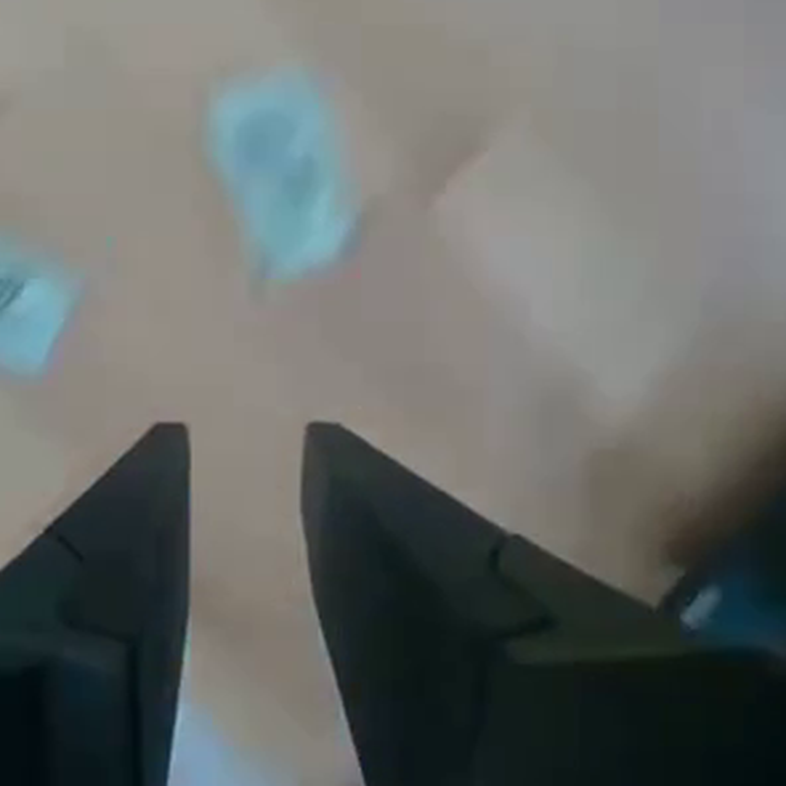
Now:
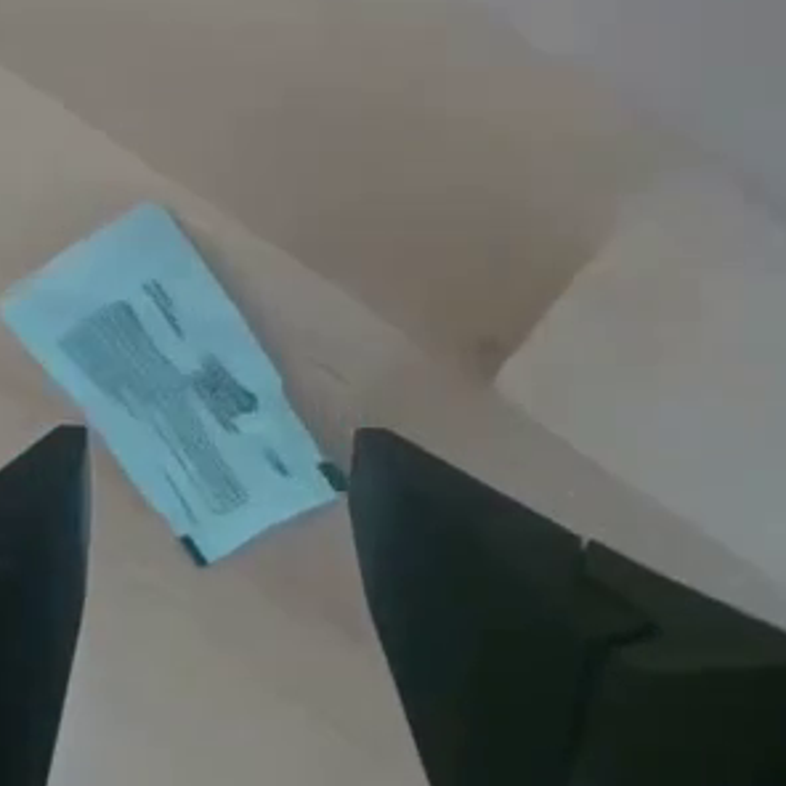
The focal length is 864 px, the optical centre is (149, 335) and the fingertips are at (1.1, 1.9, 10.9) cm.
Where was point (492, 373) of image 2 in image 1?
[438, 191]
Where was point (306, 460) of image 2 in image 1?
[340, 224]
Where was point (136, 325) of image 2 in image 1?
[280, 124]
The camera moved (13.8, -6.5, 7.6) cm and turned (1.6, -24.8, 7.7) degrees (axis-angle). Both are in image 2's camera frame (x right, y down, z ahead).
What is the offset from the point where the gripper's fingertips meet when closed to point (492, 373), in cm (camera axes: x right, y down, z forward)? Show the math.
Same point in image 1: (438, 191)
Lens distortion: small
Corrected for the turn = (438, 191) rotated by (-1.6, 24.8, -7.7) degrees = (927, 99)
Parallax in x = 927 - 492 = 435 px
Pixels from centre = 927 - 149 = 778 px
Depth = (focal length * move right - pixels from centre * move ahead) / parallax = (864 * 13.8 - 778 * 7.6) / 435 = (11923.2 - 5912.8) / 435 = 6010.4 / 435 = 13.8 cm
Right of the camera = (x - centre x) * depth / focal length = (492 - 149) * 13.8 / 864 = 5.5 cm
Down from the camera = (y - centre y) * depth / focal length = (373 - 335) * 13.8 / 864 = 0.6 cm
From the fingertips = (right, down, depth) - fingertips = (5.5, 0.6, 13.8) - (1.1, 1.9, 10.9) = (4.4, -1.3, 2.9) cm
Would the fingertips close on that exact spot? no
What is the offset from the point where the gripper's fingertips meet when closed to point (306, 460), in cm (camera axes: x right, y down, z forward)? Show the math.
Same point in image 1: (340, 224)
Lens distortion: small
Corrected for the turn = (340, 224) rotated by (-1.6, 24.8, -7.7) degrees = (782, 168)
Parallax in x = 782 - 306 = 476 px
Pixels from centre = 782 - 149 = 633 px
Depth = (focal length * move right - pixels from centre * move ahead) / parallax = (864 * 13.8 - 633 * 7.6) / 476 = (11923.2 - 4810.8) / 476 = 7112.4 / 476 = 14.9 cm
Right of the camera = (x - centre x) * depth / focal length = (306 - 149) * 14.9 / 864 = 2.7 cm
Down from the camera = (y - centre y) * depth / focal length = (460 - 335) * 14.9 / 864 = 2.2 cm
From the fingertips = (right, down, depth) - fingertips = (2.7, 2.2, 14.9) - (1.1, 1.9, 10.9) = (1.6, 0.3, 4.0) cm
Would the fingertips close on that exact spot? no
